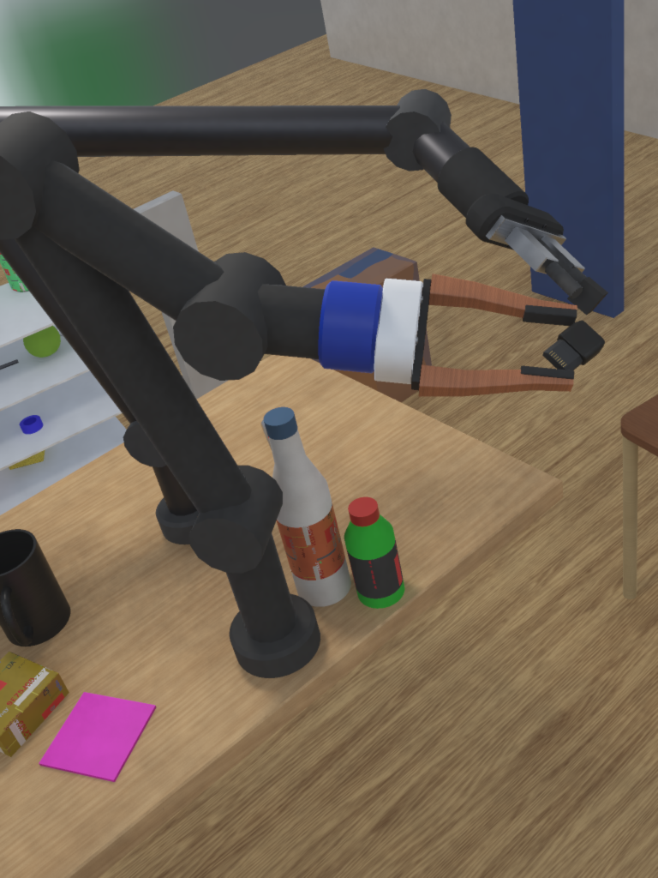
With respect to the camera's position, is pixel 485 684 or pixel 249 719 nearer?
pixel 249 719

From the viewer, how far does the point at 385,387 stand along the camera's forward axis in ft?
8.74

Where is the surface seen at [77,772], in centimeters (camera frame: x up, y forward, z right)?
(-31.6, 89.3, -23.8)

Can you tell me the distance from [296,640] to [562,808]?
3.156 feet

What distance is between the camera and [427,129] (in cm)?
92.8

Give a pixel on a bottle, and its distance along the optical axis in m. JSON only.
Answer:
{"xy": [306, 516], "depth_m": 0.933}

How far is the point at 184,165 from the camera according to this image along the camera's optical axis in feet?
15.52

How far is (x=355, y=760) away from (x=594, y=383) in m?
1.32

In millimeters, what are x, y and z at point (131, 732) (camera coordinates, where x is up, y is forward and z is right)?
(-285, 917, -192)

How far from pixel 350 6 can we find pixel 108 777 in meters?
5.32

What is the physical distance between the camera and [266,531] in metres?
0.85

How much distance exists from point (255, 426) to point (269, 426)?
16.36 inches

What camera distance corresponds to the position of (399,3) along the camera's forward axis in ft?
16.37

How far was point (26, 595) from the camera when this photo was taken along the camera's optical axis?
39.54 inches

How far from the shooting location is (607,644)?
1.92 metres

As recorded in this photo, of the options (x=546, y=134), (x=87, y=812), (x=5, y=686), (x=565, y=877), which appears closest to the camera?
(x=87, y=812)

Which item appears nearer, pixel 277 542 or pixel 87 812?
pixel 87 812

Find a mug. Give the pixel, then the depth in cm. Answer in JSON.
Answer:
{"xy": [28, 592], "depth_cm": 100.5}

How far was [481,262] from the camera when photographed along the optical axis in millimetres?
3327
